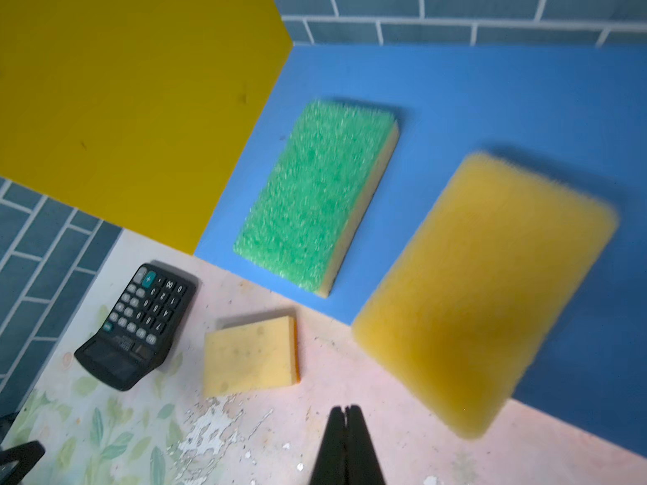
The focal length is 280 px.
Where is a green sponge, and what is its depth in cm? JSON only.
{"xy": [306, 213], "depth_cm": 17.5}
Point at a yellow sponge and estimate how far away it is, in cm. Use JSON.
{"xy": [461, 311], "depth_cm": 12.6}
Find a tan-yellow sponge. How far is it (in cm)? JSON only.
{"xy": [251, 353], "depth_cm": 31.9}
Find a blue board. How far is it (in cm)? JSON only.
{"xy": [621, 116], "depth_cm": 15.1}
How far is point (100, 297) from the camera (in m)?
0.453
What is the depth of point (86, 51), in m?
0.138
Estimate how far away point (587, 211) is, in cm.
12.0
